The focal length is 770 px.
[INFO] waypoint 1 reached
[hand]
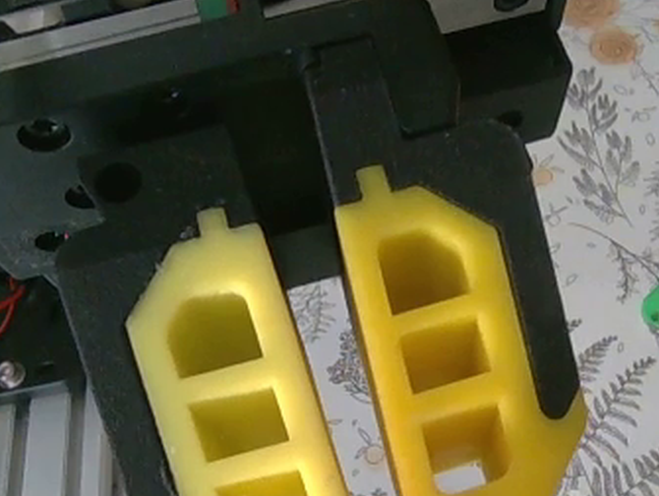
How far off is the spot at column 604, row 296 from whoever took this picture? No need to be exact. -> The spot at column 604, row 296 is at a depth of 0.36 meters.
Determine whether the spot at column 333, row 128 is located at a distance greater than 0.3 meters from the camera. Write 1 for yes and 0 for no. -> 0
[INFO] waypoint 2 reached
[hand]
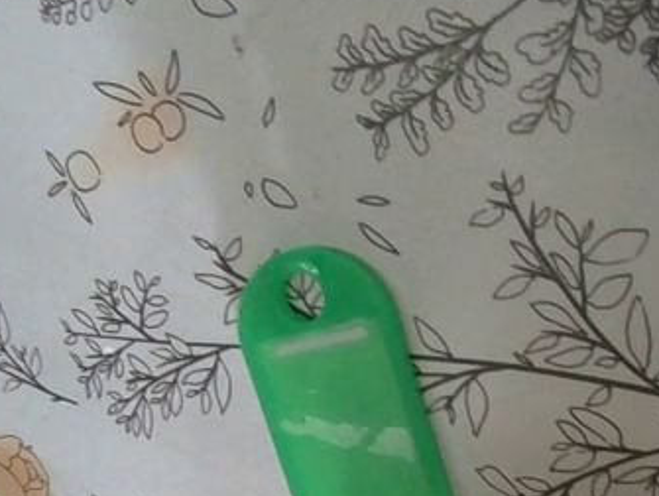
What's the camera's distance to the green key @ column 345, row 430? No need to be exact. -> The camera is separated from the green key @ column 345, row 430 by 0.09 meters.
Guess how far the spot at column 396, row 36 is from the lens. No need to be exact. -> The camera is separated from the spot at column 396, row 36 by 0.09 meters.
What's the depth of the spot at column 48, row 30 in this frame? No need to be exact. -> Along the camera's viewing axis, the spot at column 48, row 30 is 0.11 meters out.
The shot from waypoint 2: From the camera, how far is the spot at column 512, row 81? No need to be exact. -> The camera sees the spot at column 512, row 81 at a depth of 0.08 meters.
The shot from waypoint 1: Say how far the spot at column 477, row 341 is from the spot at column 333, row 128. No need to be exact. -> The estimated distance from the spot at column 333, row 128 to the spot at column 477, row 341 is 0.03 meters.
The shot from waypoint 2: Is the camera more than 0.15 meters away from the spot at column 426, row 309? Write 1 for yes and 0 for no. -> 0
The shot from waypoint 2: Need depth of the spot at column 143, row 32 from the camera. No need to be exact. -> Measured from the camera, the spot at column 143, row 32 is 0.10 meters away.
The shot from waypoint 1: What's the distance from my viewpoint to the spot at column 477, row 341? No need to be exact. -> In camera coordinates, the spot at column 477, row 341 has a depth of 0.10 meters.
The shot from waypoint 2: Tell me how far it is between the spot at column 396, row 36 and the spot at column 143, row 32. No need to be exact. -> The vector from the spot at column 396, row 36 to the spot at column 143, row 32 has a length of 0.03 meters.
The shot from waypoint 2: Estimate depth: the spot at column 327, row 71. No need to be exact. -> The camera sees the spot at column 327, row 71 at a depth of 0.09 meters.
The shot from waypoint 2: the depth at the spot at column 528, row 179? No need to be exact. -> The scene depth at the spot at column 528, row 179 is 0.08 meters.
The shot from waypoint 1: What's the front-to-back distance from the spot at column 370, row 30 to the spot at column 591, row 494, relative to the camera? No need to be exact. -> The spot at column 591, row 494 sits deeper in the scene than the spot at column 370, row 30, by 0.20 meters.
